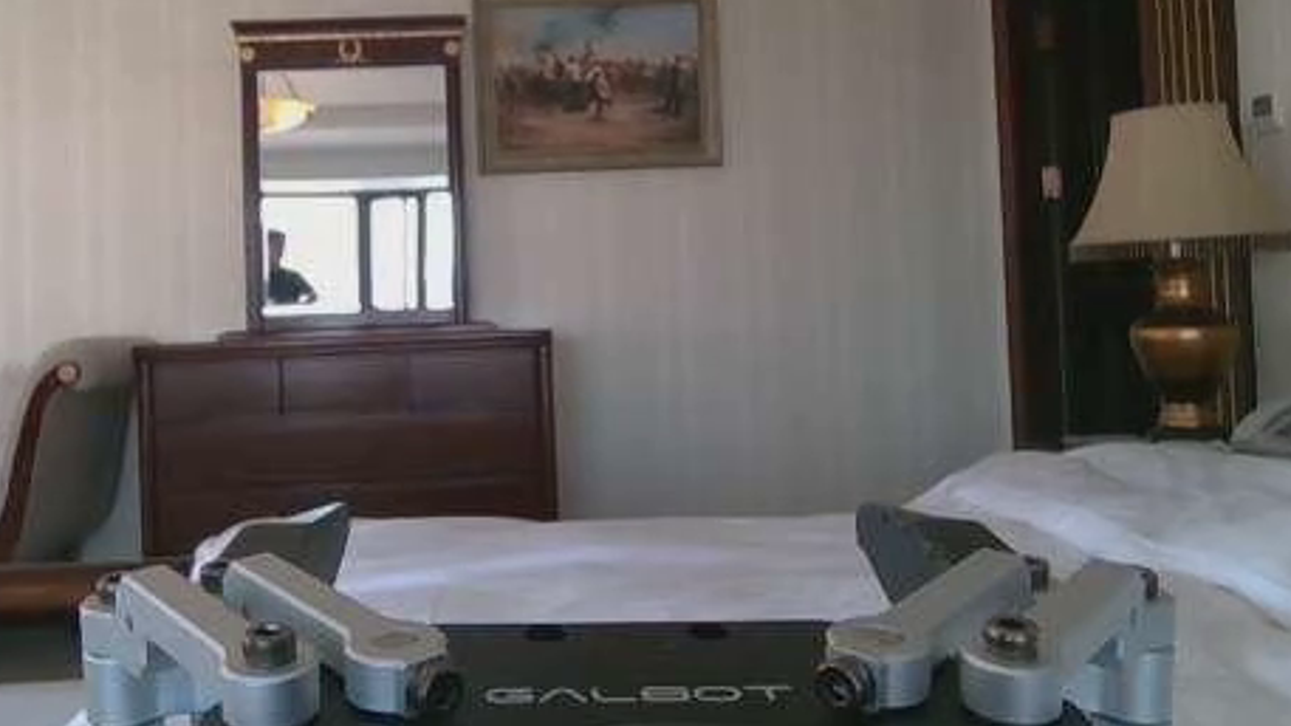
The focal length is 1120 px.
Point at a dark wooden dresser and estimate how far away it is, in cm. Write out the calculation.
Position in the image: (411, 419)
Endpoints: (141, 451), (551, 412)
Apparent span = sqrt((551 - 141)^2 + (451 - 412)^2) = 412 px
Real span: about 112.6 cm
Depth = focal length * real span / apparent span = 1120 * 112.6 / 412 = 306.1 cm
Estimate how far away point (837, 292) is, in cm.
366.2
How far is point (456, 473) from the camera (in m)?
3.075
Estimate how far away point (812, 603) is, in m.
1.116
